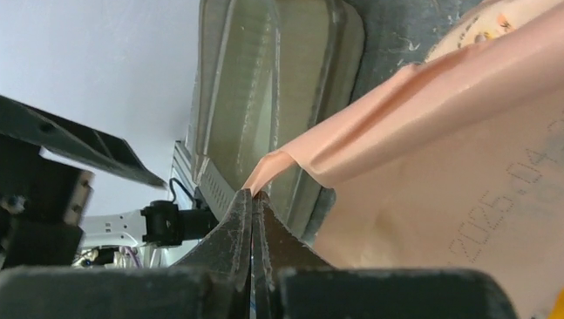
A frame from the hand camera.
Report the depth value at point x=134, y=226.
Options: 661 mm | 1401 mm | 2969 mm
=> 661 mm
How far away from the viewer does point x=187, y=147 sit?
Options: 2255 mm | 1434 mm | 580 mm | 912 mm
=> 912 mm
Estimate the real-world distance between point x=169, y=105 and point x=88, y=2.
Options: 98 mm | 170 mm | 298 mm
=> 298 mm
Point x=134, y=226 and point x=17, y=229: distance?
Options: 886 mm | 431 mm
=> 431 mm
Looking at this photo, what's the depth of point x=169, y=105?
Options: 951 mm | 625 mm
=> 951 mm
